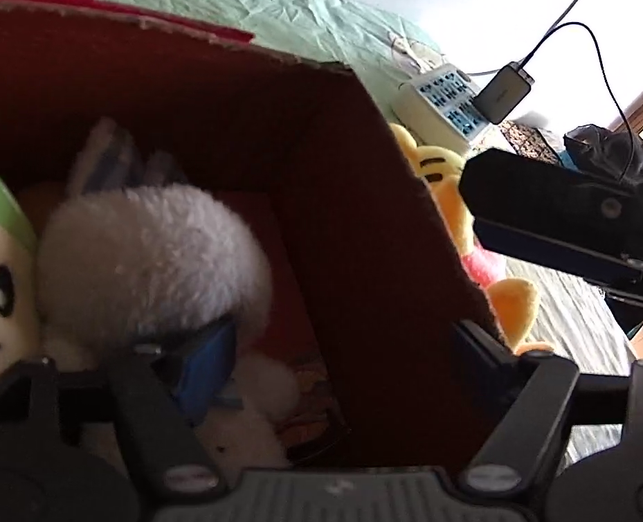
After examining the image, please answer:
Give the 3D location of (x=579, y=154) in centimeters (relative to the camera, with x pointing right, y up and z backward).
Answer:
(60.0, 23.8, -107.5)

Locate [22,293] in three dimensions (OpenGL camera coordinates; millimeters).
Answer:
(-81, -11, -123)

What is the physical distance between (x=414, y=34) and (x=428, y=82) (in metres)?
0.195

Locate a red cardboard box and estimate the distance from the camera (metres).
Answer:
(66, 103), 0.175 metres

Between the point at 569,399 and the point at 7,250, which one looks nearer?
the point at 569,399

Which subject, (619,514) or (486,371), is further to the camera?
(486,371)

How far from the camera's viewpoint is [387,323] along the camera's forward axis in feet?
0.687

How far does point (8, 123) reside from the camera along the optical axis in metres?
0.169

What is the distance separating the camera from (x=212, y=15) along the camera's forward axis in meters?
0.437

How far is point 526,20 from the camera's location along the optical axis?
80.6cm

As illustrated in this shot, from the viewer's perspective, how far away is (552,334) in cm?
44.2

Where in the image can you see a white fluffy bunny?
[149, 255]

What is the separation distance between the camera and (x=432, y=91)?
516 millimetres

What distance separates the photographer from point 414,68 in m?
0.609

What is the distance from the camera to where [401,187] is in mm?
201

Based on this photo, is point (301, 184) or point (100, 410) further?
point (301, 184)

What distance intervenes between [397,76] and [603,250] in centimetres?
51.6

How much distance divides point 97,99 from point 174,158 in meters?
0.052
